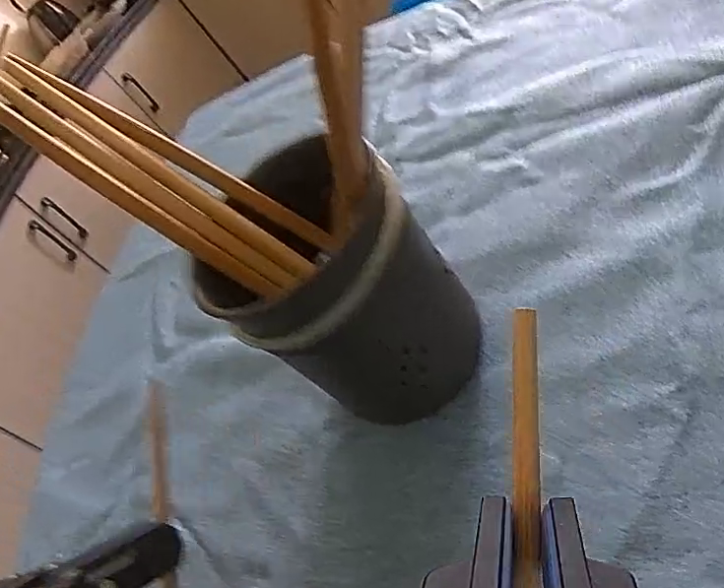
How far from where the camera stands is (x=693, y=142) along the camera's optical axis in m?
0.25

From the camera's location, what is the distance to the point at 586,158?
28.2cm

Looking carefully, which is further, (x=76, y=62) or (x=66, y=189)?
(x=76, y=62)

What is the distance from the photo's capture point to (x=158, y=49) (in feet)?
4.55

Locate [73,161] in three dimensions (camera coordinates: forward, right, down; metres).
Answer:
(0.198, -0.107, -0.049)

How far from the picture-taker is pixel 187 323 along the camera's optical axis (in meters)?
0.40

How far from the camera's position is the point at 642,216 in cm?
24.4

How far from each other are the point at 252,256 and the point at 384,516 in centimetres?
11.5

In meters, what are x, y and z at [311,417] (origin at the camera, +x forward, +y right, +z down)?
(0.286, -0.025, 0.058)

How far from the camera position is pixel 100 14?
1437 millimetres

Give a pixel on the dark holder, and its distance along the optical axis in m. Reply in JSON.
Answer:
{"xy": [369, 327], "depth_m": 0.206}

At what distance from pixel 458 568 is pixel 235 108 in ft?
1.80

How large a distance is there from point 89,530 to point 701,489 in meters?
0.35

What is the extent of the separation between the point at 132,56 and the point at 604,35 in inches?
50.22

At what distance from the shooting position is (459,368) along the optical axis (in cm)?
24.2

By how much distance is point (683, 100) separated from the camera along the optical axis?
0.882 feet

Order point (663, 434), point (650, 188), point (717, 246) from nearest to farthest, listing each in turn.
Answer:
point (663, 434)
point (717, 246)
point (650, 188)

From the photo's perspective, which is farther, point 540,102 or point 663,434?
point 540,102
